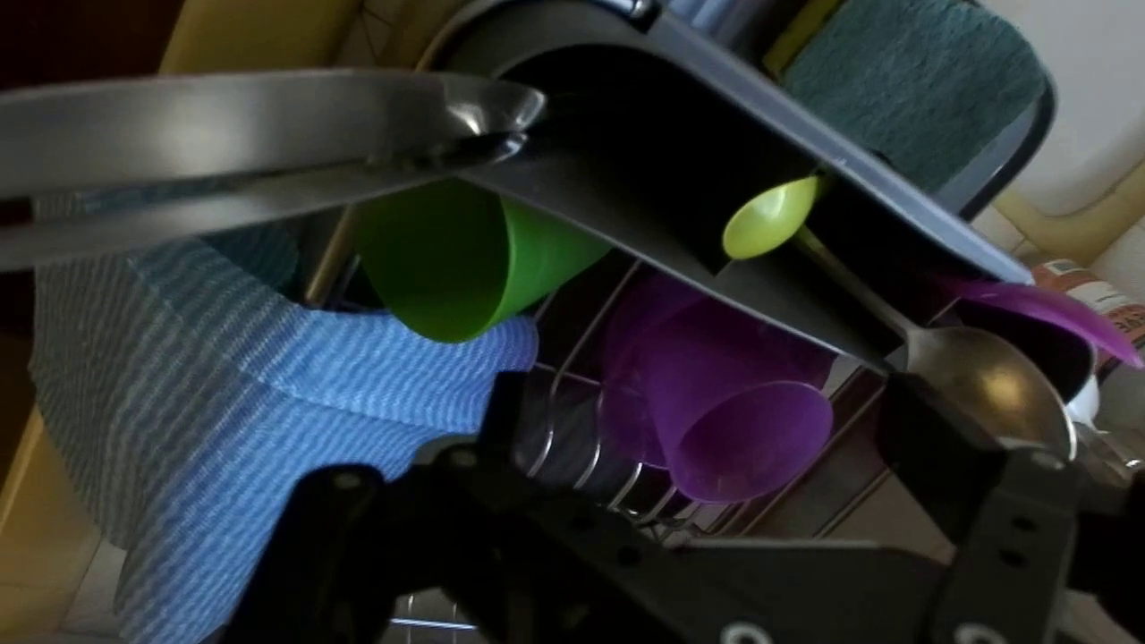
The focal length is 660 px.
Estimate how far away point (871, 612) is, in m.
0.08
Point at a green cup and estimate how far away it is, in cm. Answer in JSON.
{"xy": [467, 256], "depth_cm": 21.3}
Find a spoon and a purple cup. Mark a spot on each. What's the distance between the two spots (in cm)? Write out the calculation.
Spoon: at (968, 363), depth ≈ 24.7 cm
Purple cup: at (713, 403), depth ≈ 26.9 cm
Difference across the image ≈ 9.3 cm
Depth difference = 26.9 − 24.7 = 2.2 cm
Total distance = √(difference across the image² + depth difference²) = √(9.3² + 2.2²) = 9.6 cm
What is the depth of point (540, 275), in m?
0.22
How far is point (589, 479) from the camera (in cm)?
40.4
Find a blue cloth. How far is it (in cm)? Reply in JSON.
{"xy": [216, 390], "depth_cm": 22.2}
